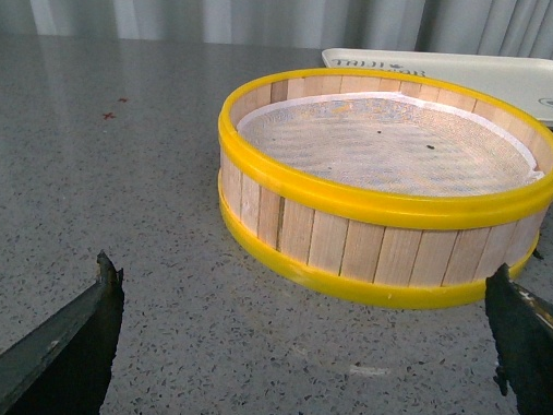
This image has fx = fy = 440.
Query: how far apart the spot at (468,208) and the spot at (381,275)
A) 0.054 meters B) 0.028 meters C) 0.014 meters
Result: A
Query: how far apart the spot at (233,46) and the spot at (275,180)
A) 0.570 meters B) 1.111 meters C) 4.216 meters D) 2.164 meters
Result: A
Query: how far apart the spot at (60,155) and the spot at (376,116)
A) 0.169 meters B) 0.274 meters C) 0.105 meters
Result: B
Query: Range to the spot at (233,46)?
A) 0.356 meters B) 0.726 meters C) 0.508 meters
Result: B
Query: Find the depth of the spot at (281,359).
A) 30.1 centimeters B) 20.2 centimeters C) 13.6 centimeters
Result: B
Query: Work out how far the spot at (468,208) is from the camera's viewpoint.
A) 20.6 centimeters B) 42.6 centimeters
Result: A
